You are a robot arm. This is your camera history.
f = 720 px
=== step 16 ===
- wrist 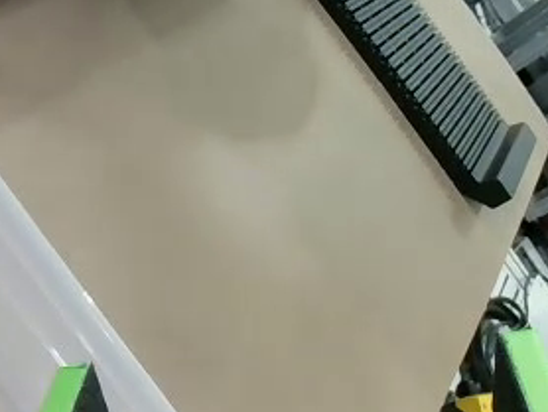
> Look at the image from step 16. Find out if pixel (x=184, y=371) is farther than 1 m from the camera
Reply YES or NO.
NO.
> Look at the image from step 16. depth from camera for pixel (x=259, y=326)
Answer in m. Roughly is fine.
0.52
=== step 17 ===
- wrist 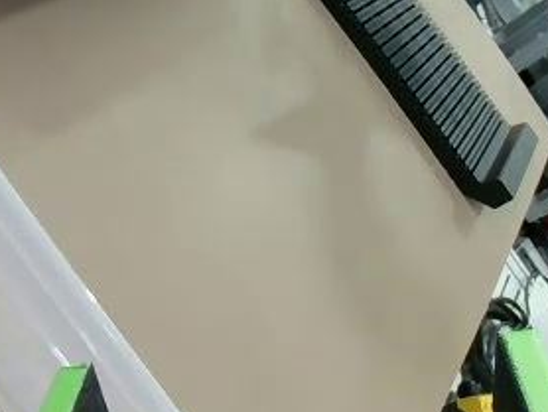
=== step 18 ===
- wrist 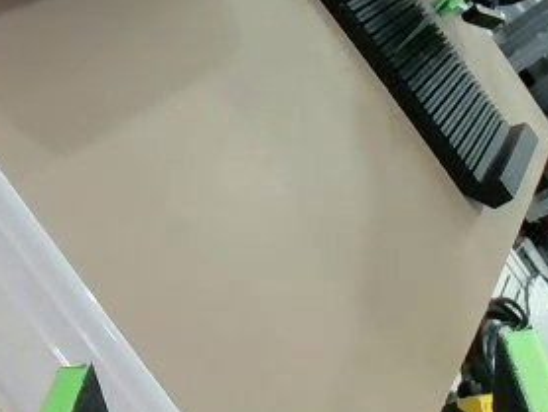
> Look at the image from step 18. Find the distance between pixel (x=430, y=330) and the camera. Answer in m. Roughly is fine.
0.67
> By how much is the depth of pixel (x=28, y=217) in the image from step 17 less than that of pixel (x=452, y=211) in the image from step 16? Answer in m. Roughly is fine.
0.50
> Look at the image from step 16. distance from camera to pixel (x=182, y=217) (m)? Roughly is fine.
0.51
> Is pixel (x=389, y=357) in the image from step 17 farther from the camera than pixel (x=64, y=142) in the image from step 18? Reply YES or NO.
YES.
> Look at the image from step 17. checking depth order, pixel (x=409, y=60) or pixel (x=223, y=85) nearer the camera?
pixel (x=223, y=85)
